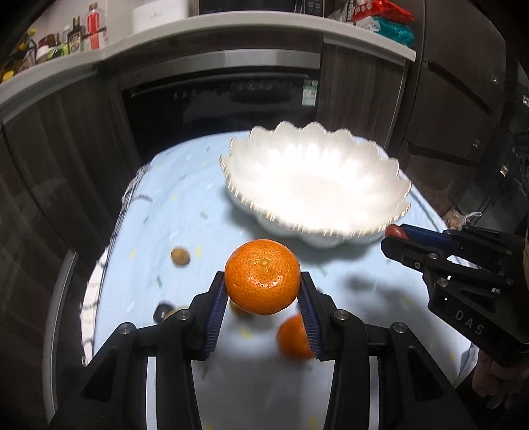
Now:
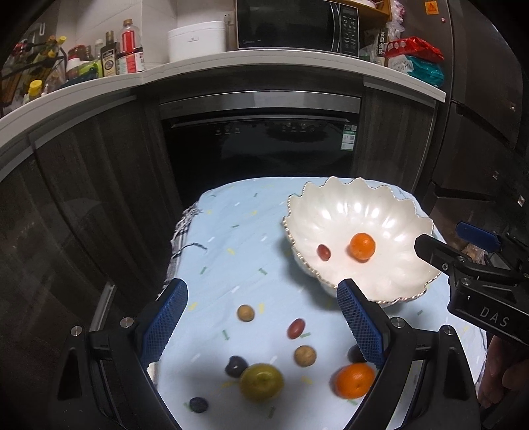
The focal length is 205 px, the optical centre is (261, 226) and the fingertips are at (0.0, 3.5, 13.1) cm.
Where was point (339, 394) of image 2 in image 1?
[287, 354]
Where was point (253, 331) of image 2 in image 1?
[187, 275]
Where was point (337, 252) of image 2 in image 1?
[286, 192]
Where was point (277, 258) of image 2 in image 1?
[221, 202]
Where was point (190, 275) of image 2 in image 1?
[133, 225]
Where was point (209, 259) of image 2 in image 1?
[154, 209]
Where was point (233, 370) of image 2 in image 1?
[161, 317]
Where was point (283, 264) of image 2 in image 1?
[226, 207]
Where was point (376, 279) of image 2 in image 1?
[332, 219]
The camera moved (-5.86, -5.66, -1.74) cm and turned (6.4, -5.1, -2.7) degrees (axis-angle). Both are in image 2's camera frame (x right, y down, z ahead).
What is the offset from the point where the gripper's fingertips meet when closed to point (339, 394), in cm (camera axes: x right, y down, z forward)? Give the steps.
In image 1: (287, 354)
Lens distortion: too large to triangulate
Depth: about 15.5 cm
Right of the camera: about 8.5 cm
Down from the camera: about 18.5 cm
Offset = (right, down, depth) - fingertips = (8.5, 18.5, 15.5) - (0.0, 3.5, 13.1) = (8.5, 15.0, 2.4) cm
Between the fingers? no
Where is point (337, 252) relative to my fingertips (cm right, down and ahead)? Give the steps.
In image 1: (286, 192)
Lens distortion: small
With the camera's turn undone = (286, 192) rotated by (-6.4, 5.1, 2.7) degrees = (305, 217)
Parallax in y = 217 - 252 = -35 px
Pixels from centre = 217 - 226 = -9 px
Depth = (focal length * move down - pixels from centre * move ahead) / parallax = (205 * (-5.66) - (-9) * (-1.74)) / (-35) = (-1160.3 - 15.66) / (-35) = -1175.96 / (-35) = 33.6 cm
Right of the camera: about 13.1 cm
Down from the camera: about 4.5 cm
Offset = (right, down, depth) - fingertips = (13.1, 4.5, 33.6) - (0.0, 3.5, 13.1) = (13.1, 1.0, 20.5) cm
Between the fingers? no
